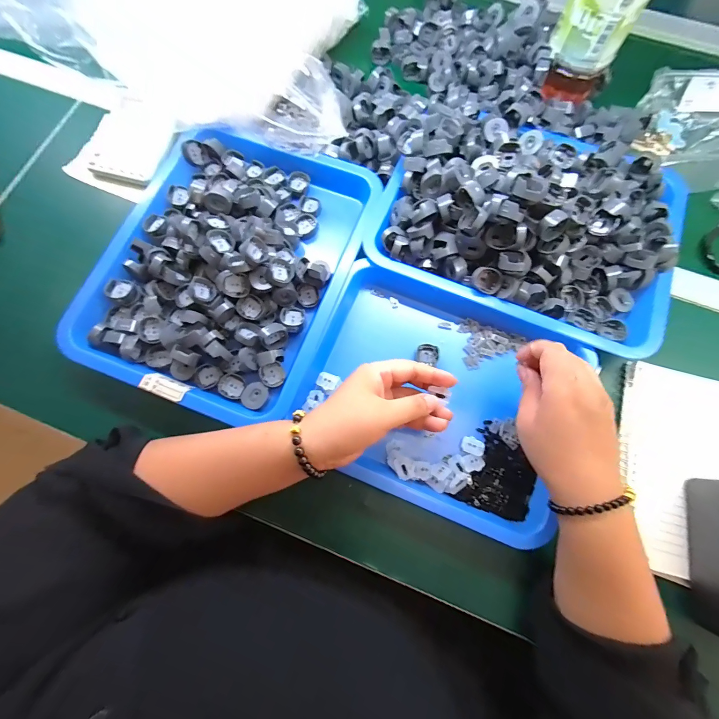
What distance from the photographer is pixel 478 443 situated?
0.348 metres

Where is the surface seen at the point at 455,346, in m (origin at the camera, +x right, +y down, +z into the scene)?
(0.108, -0.015, 0.384)

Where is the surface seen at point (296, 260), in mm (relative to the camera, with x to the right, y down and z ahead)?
(-67, -106, 365)

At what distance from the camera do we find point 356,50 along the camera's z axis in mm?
665

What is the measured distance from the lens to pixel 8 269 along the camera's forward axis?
0.489 metres

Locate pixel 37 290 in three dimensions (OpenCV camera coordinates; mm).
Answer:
(-520, -111, 549)

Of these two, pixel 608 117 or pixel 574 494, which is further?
pixel 608 117

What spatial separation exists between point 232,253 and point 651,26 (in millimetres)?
747

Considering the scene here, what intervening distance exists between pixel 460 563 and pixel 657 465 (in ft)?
0.794

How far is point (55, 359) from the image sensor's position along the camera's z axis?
64.9 cm

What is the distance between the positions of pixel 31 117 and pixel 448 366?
0.917 meters

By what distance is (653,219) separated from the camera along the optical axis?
0.381 metres

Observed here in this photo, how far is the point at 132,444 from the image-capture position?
306mm

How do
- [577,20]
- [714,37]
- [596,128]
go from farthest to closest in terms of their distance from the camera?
[714,37]
[596,128]
[577,20]

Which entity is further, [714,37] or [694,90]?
[714,37]

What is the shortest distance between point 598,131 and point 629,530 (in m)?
0.467

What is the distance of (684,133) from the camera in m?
0.465

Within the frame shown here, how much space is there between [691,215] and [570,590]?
1.597ft

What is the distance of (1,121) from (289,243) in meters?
0.694

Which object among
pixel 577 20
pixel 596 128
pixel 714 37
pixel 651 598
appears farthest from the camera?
pixel 714 37

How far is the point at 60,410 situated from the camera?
0.705 m

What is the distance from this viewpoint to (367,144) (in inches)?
16.32

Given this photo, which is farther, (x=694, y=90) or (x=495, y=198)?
(x=694, y=90)
